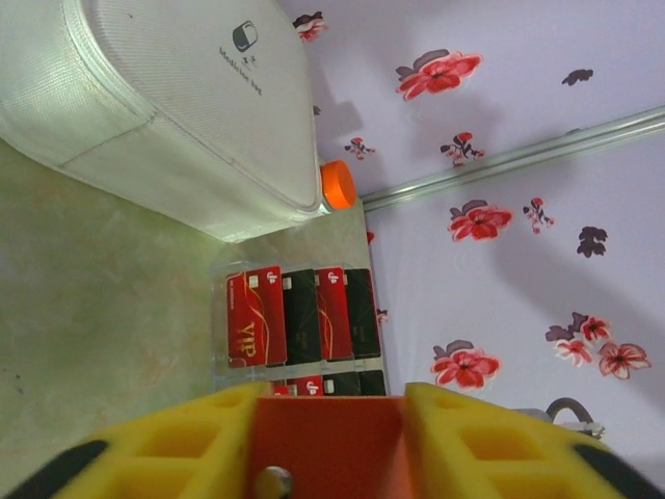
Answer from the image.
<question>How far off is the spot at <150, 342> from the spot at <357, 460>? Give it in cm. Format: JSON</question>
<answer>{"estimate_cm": 24.5}</answer>
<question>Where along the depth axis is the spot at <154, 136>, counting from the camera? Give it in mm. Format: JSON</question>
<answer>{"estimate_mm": 231}</answer>
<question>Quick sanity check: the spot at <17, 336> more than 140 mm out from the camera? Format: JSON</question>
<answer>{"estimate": true}</answer>
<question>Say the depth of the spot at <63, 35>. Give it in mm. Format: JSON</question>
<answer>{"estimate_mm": 191}</answer>
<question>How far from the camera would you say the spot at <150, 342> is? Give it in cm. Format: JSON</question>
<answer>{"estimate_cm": 29.1}</answer>
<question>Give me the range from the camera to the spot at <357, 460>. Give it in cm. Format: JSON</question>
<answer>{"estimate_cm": 8.9}</answer>
